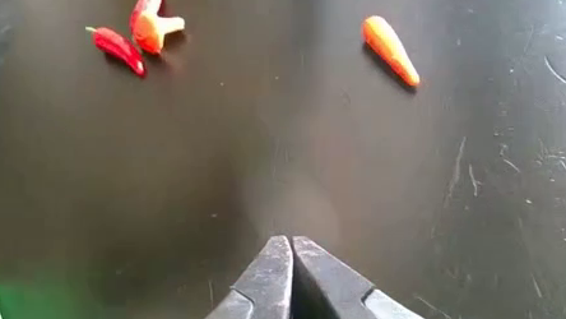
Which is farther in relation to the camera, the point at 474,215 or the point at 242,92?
the point at 242,92

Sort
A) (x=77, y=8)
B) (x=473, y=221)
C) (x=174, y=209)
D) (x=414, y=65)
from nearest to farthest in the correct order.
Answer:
(x=473, y=221)
(x=174, y=209)
(x=414, y=65)
(x=77, y=8)

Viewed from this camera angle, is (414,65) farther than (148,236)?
Yes

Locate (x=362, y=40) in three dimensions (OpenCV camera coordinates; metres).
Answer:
(0.051, -0.076, 0.276)

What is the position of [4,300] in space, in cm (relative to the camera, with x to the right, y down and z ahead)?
(-15.0, 7.6, 20.8)

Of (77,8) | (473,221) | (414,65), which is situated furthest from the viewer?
(77,8)

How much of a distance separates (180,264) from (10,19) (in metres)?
0.287

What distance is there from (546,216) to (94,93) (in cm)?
27.7

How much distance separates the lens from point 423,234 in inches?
7.94

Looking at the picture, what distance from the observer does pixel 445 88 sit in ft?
0.810

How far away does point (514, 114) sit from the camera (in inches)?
9.13

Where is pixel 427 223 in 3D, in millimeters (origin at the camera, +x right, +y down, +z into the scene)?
(70, 31, 204)

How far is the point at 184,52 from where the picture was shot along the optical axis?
0.960 ft

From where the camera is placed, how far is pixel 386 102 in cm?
24.7

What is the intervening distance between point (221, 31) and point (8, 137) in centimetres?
16.5

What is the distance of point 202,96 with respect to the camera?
26.9 centimetres

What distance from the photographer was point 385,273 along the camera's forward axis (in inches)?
7.63

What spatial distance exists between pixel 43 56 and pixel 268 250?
30.2 cm

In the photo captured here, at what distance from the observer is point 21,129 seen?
0.901 ft

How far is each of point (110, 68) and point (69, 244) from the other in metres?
0.135

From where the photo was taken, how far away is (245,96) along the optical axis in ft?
0.866

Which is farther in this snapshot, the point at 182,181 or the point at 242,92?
the point at 242,92

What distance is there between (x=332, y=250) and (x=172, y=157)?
109mm
